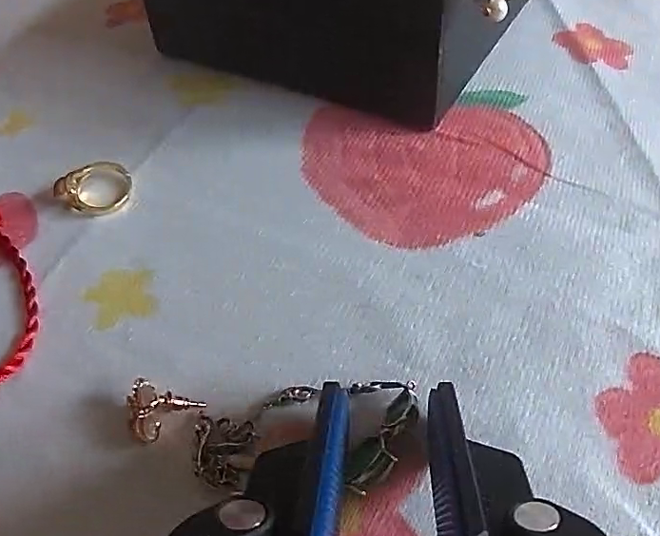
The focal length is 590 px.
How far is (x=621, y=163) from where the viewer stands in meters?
0.173

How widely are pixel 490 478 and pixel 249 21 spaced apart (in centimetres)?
16.5

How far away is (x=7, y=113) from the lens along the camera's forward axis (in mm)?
218

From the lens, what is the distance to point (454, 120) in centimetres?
19.0

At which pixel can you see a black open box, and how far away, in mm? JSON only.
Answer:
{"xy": [316, 19], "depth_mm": 173}

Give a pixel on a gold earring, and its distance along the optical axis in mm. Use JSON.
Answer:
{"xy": [154, 411], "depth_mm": 129}

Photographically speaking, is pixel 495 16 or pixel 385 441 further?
pixel 495 16

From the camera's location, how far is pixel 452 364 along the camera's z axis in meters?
0.137

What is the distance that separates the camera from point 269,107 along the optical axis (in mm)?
201

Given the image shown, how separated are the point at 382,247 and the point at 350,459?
60 millimetres

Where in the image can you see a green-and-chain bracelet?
[387, 442]

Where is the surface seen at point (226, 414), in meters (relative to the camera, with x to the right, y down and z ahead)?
(-0.025, 0.034, 0.133)

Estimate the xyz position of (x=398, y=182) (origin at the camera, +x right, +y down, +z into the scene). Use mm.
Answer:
(20, -25, 174)

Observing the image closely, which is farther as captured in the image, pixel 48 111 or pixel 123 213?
pixel 48 111

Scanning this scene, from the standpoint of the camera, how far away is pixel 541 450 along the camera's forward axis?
12.1 cm

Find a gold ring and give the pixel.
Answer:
(94, 187)

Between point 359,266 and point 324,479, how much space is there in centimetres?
7.9

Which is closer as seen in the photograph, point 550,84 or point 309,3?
point 309,3

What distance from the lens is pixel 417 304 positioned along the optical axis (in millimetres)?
147

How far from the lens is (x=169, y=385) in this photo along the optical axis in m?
0.139

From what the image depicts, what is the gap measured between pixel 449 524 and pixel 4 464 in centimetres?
11.2
